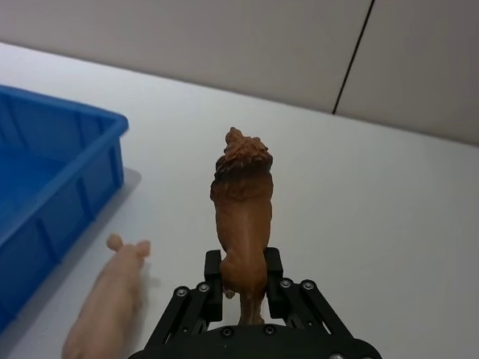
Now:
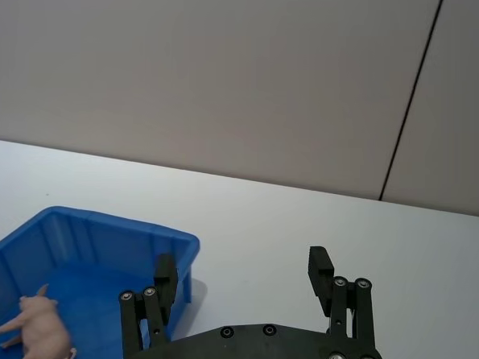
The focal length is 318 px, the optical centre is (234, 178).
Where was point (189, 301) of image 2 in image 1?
[120, 187]
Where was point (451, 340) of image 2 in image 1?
[369, 230]
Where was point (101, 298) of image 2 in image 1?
[26, 179]
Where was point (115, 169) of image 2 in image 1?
[57, 65]
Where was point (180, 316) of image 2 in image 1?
[109, 199]
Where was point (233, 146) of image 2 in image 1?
[186, 46]
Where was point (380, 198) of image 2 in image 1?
[333, 111]
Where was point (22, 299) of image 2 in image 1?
out of view
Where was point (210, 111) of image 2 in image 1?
[161, 2]
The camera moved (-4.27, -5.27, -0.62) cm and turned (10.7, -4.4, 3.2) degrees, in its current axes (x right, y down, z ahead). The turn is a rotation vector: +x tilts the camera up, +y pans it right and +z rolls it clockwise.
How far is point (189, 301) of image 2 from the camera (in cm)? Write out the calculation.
Same point in image 1: (120, 187)
Lens distortion: small
Without the rotation = (120, 187) rotated by (-10.7, 4.4, -3.2) degrees = (147, 252)
Disparity in y = 252 - 301 = -49 px
Pixels from centre = 252 - 178 = 74 px
Depth = (focal length * move down - pixels from centre * move ahead) / disparity = (318 * (-5.27) - 74 * (-0.62)) / (-49) = (-1675.86 - (-45.88)) / (-49) = -1629.98 / (-49) = 33.3 cm
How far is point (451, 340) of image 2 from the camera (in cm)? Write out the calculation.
Same point in image 1: (369, 230)
Lens distortion: small
Without the rotation = (369, 230) rotated by (-10.7, 4.4, -3.2) degrees = (411, 288)
Disparity in y = 288 - 340 = -52 px
Pixels from centre = 288 - 178 = 110 px
Depth = (focal length * move down - pixels from centre * move ahead) / disparity = (318 * (-5.27) - 110 * (-0.62)) / (-52) = (-1675.86 - (-68.2)) / (-52) = -1607.66 / (-52) = 30.9 cm
